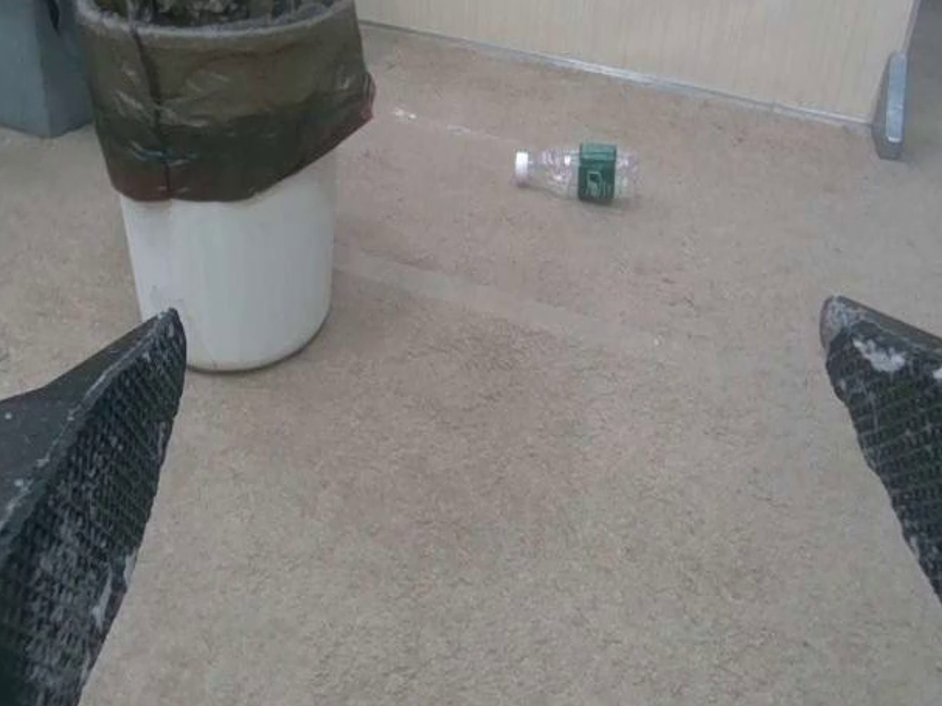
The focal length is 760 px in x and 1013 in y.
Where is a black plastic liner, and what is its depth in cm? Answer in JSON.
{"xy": [228, 79], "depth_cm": 63.9}
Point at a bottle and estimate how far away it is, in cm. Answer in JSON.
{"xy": [596, 173], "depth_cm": 110.2}
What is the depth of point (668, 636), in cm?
53.6
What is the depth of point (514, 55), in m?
1.582
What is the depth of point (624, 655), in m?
0.523
